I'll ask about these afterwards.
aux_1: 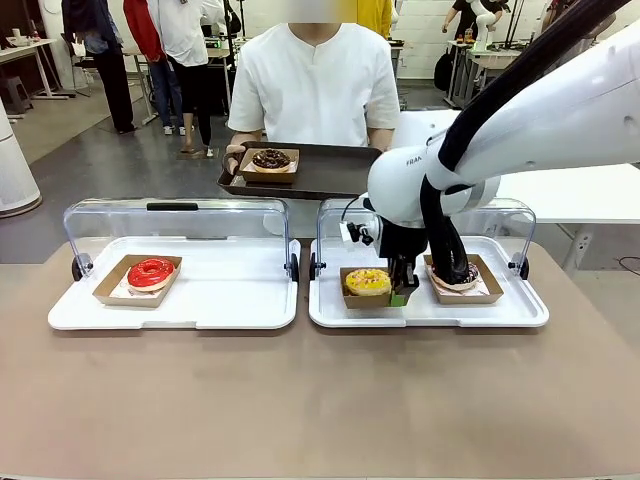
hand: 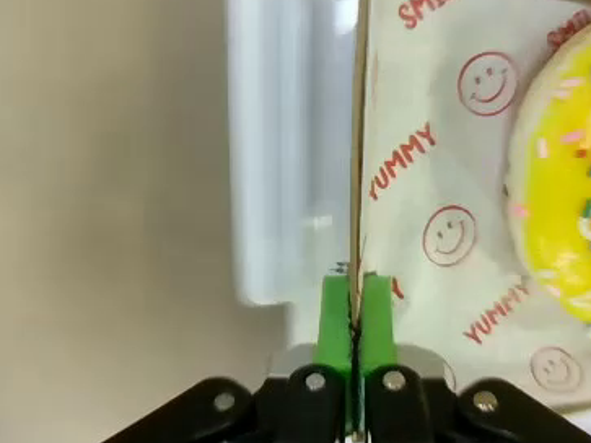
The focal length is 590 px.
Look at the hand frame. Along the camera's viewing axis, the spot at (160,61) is 7.3 in out.
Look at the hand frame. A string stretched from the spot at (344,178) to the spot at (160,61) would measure 2.8 in.
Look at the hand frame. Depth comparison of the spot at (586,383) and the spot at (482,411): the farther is the spot at (586,383).
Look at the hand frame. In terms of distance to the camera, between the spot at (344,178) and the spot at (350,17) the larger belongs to the spot at (344,178).
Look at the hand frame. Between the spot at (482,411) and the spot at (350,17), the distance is 4.4 in.
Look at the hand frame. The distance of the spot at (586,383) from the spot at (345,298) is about 3.7 in.
